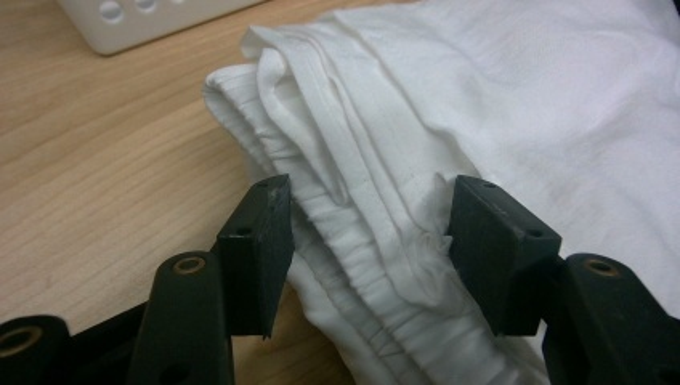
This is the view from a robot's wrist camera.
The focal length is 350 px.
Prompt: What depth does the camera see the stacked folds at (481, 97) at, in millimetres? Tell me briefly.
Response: The stacked folds at (481, 97) sits 121 millimetres from the camera.

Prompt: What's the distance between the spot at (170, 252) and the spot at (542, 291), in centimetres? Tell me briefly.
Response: Measured point to point, the spot at (170, 252) and the spot at (542, 291) are 11.9 centimetres apart.

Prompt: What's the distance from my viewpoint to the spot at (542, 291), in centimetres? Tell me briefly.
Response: Along the camera's viewing axis, the spot at (542, 291) is 7.3 centimetres out.

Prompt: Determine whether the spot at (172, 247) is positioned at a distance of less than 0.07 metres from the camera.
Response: No

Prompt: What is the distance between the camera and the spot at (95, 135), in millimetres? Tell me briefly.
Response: The distance between the lens and the spot at (95, 135) is 145 millimetres.

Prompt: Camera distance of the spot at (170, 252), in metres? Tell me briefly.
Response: In this image, the depth of the spot at (170, 252) is roughly 0.129 metres.

